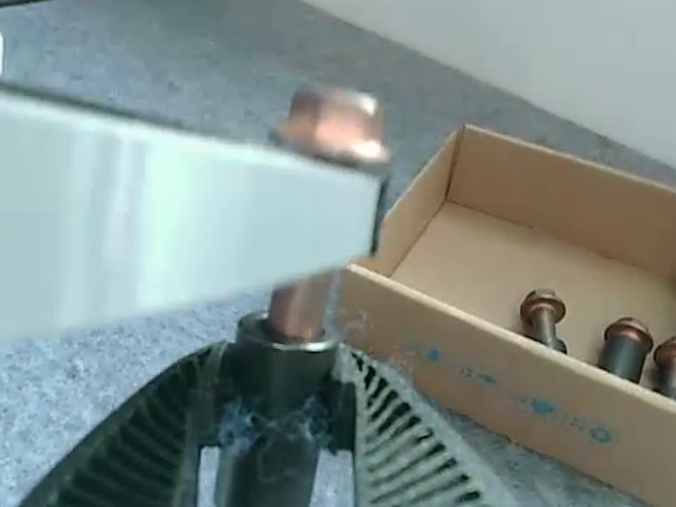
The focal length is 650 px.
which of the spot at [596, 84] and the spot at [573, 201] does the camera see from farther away the spot at [596, 84]
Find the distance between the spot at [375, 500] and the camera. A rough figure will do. 9 cm
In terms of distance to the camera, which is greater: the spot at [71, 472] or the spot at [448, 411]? the spot at [448, 411]
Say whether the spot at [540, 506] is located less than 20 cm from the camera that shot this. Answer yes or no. no
